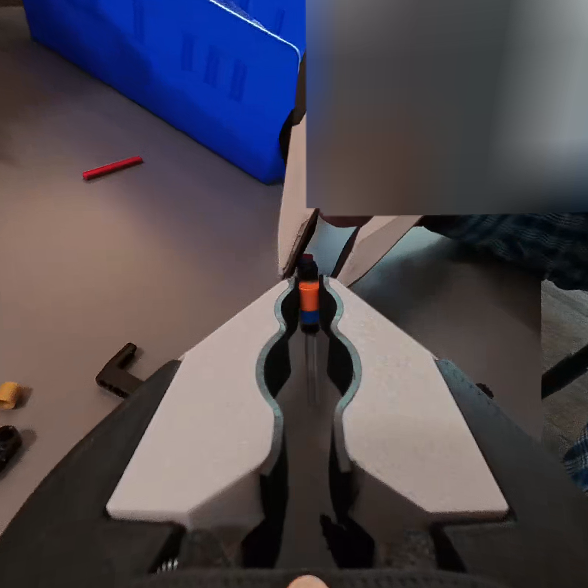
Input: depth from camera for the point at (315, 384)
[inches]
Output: 8.3 inches
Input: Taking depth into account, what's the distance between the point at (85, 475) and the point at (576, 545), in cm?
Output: 7.8 centimeters
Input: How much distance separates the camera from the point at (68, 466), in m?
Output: 0.070 meters
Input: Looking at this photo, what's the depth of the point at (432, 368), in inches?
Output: 3.5 inches
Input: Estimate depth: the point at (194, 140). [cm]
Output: 35.8 centimeters
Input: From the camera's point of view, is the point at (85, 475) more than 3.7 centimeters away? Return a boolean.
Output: true
